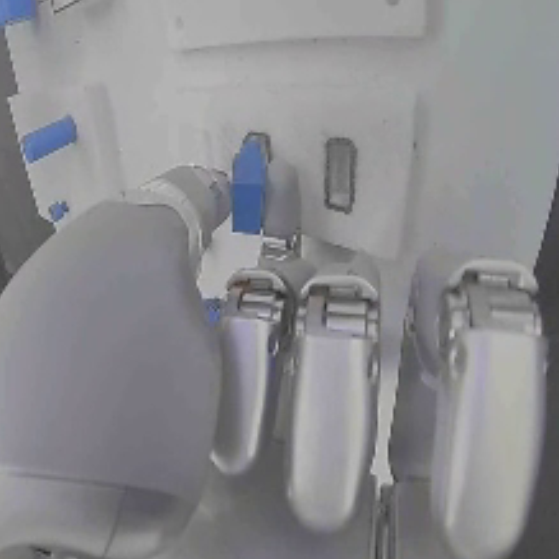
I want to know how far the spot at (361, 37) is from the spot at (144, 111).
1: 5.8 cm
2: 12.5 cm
2: 12.5 cm
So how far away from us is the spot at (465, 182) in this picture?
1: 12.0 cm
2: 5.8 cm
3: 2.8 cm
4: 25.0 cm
1: 12.0 cm
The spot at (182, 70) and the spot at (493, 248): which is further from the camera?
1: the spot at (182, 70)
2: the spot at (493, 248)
1: the spot at (182, 70)
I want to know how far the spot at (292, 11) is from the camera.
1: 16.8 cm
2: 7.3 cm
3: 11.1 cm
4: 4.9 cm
3: 11.1 cm
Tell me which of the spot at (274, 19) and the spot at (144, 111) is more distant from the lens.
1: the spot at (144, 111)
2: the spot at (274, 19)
1: the spot at (144, 111)
